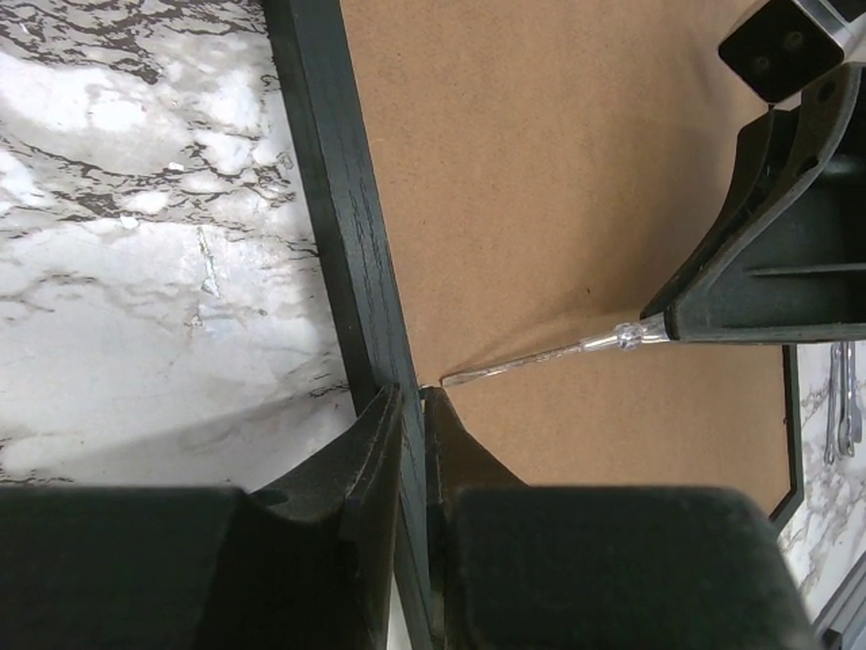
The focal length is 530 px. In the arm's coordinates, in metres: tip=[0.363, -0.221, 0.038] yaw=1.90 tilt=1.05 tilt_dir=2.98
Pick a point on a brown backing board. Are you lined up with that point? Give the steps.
Brown backing board: at (551, 136)
Going straight down, the gripper lands at: (372, 392)
Offset right in the image ≈ 0.076 m
Offset up in the image ≈ 0.096 m
Image right, in the arm's axes = (cos(yaw), sin(yaw)) = (cos(1.90), sin(1.90)) = (-0.323, 0.946)
Image up, in the arm's axes = (-sin(yaw), cos(yaw)) = (-0.946, -0.323)
Move = offset right * image right + offset up * image up = 0.076 * (-0.323, 0.946) + 0.096 * (-0.946, -0.323) = (-0.115, 0.041) m
Target = tip + move = (0.363, -0.221) + (-0.115, 0.041) = (0.248, -0.180) m
Distance to move = sqrt((-0.115)^2 + 0.041^2) = 0.122 m
Lined up (within 0.02 m)? 0.122 >= 0.02, so no
